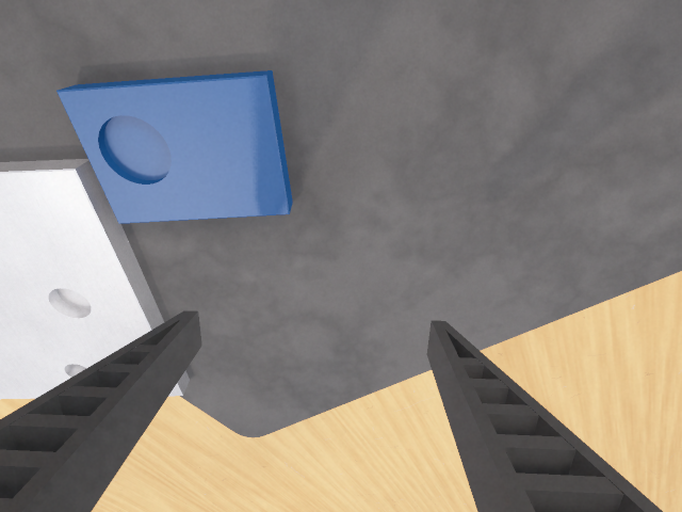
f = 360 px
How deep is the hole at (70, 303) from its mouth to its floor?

0.6 cm.

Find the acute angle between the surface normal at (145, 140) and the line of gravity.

0 deg.

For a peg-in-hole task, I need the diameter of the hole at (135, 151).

2.6 cm.

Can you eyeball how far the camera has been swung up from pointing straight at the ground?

34 deg.

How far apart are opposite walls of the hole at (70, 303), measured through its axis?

1.9 cm.

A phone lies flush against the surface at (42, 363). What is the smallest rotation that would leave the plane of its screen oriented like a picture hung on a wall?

90 deg.

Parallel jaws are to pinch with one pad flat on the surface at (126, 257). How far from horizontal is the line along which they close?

0 deg.

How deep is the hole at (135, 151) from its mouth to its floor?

0.4 cm.

